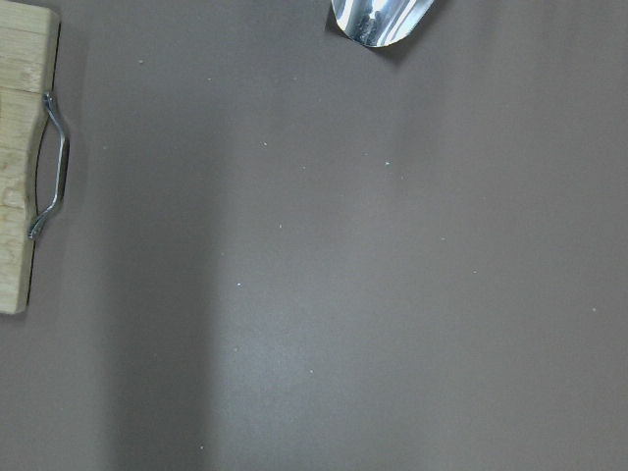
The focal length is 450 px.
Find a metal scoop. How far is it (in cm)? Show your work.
Position in the image: (382, 20)
Edges: (336, 24), (418, 24)
Apparent size = 418 - 336 = 82 px
Actual size ≈ 6.5 cm
Depth = focal length · actual size / apparent size = 450 · 6.5 / 82 = 35.7 cm
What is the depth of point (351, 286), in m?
0.388
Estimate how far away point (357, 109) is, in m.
0.376
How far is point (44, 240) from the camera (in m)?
0.370
